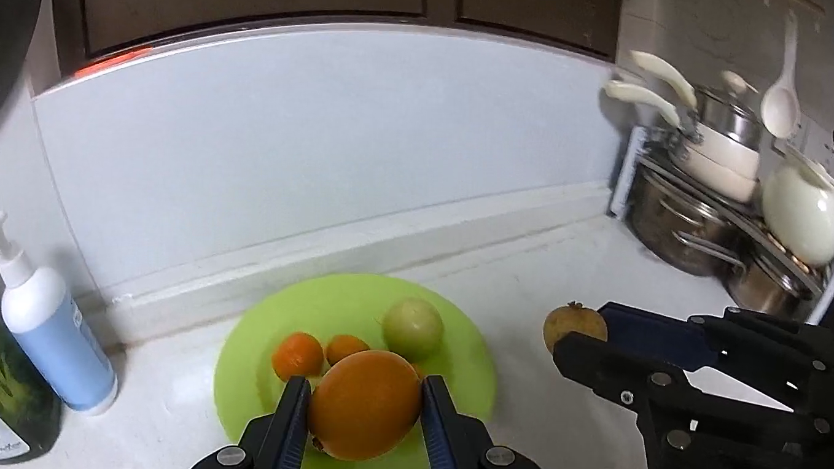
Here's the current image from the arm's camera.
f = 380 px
Which way, left or right in the image, would the orange seen at <363, 406> be shoved if the blue soap dispenser seen at <67, 345> were pushed straight into it?
right

Would it be accurate to say the blue soap dispenser seen at <67, 345> is farther from the camera than the orange seen at <363, 406>?
yes

Suppose you trimmed away the left half of the picture. Would most of the blue soap dispenser seen at <67, 345> remain?
no

